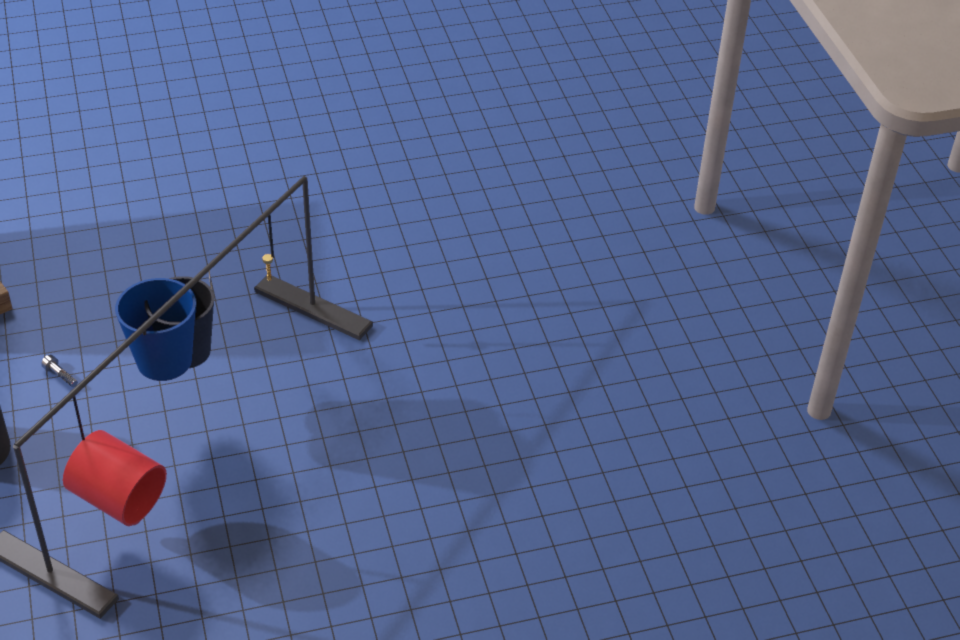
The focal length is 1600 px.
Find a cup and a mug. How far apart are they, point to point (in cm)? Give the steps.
Cup: at (162, 345), depth ≈ 170.0 cm
Mug: at (114, 477), depth ≈ 163.5 cm
Offset in the image plane ≈ 13.9 cm
Depth offset = 170.0 - 163.5 = 6.5 cm
Total distance = sqrt(offset in the image plane^2 + depth offset^2) = sqrt(13.9^2 + 6.5^2) = 15.3 cm
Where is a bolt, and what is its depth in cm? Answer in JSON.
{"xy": [53, 366], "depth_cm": 190.6}
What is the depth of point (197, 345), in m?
1.765
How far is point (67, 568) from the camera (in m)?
1.702
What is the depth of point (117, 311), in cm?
170.3
